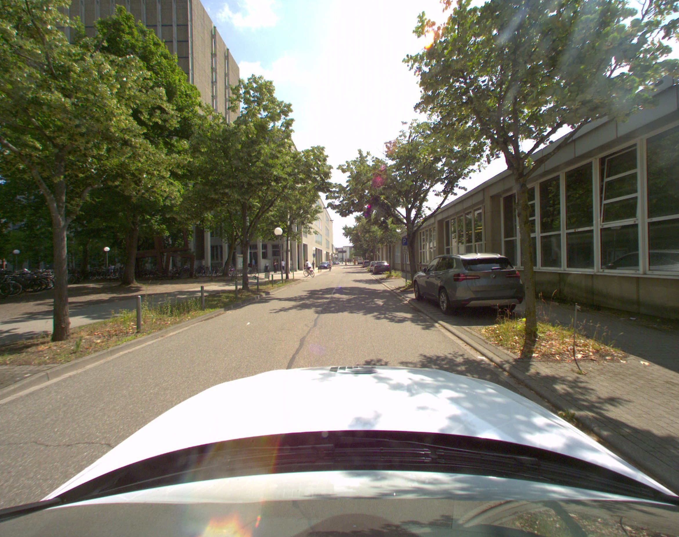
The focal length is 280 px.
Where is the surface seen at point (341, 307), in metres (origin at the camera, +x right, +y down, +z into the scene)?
(0.09, 1.26, 9.34)

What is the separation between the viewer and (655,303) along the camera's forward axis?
5.81 meters

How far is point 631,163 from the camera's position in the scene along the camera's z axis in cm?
648

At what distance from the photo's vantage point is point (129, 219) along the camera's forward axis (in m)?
18.4

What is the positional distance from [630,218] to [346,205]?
1148 centimetres

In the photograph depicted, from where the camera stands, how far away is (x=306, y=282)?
22125 mm

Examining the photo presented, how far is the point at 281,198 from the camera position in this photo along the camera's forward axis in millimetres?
16500

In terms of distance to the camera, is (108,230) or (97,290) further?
(108,230)

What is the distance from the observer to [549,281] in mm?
9014

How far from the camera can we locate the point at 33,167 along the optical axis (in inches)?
194

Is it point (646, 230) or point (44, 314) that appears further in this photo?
point (44, 314)

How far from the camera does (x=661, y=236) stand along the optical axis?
6.03 m

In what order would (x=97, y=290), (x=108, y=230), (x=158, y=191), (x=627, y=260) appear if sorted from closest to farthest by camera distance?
(x=627, y=260) → (x=158, y=191) → (x=97, y=290) → (x=108, y=230)

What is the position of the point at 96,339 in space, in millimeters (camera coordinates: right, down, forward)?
(-4649, 1327, 5622)

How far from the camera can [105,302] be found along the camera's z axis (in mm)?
10951

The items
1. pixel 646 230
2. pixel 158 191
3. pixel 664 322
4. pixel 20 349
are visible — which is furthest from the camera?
pixel 158 191

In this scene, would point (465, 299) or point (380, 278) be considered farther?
point (380, 278)

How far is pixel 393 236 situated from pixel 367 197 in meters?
7.63

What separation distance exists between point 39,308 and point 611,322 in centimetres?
1612

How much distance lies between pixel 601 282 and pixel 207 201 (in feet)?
49.1

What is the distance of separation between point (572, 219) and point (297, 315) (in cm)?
877

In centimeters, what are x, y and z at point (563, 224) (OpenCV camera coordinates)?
(697, -134, 848)

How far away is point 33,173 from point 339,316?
23.1ft
